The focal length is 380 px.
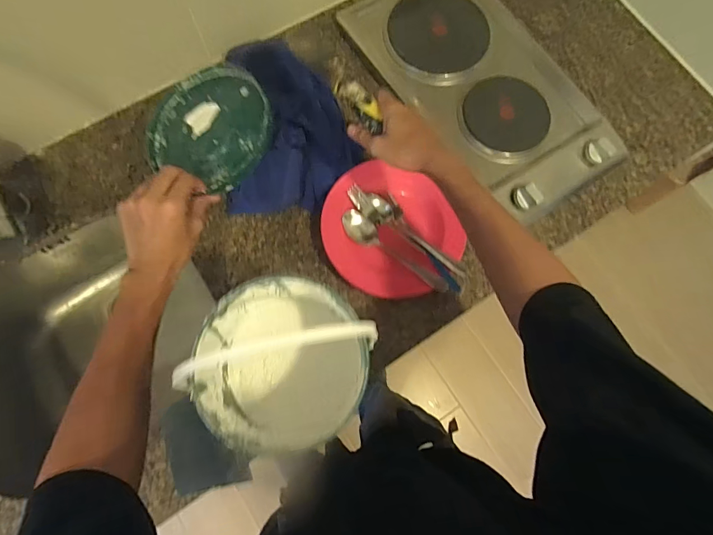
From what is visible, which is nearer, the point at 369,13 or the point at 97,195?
the point at 97,195

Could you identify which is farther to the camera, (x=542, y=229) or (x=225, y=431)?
(x=542, y=229)

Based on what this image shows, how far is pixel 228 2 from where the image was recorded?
652mm

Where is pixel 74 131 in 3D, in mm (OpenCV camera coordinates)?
(-459, -222, 626)

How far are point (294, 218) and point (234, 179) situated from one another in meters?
0.155

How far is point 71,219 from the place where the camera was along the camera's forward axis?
59.3 centimetres

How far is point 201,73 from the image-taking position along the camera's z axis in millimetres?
508

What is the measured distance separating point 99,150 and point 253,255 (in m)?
0.310

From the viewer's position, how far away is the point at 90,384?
13.72 inches

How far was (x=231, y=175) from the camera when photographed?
0.471m

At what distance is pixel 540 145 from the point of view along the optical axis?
636 mm

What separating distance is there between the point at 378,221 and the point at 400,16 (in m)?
0.386

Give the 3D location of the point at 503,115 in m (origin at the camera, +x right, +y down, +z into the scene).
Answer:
(0.251, -0.259, 0.656)

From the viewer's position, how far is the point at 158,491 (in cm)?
50.9

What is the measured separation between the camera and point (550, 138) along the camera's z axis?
63.6 centimetres

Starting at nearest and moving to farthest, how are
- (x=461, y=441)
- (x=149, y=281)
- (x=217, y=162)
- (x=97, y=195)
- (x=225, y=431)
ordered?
(x=225, y=431) < (x=149, y=281) < (x=217, y=162) < (x=97, y=195) < (x=461, y=441)

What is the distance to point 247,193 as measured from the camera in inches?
23.92

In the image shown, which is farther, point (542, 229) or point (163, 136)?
point (542, 229)

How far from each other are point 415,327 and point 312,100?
0.387 metres

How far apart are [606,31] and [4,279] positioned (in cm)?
115.7

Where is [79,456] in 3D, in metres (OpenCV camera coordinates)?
(-0.229, 0.156, 0.319)

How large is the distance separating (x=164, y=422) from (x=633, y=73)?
96.3 cm

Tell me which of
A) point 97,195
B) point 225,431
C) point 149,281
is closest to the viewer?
point 225,431
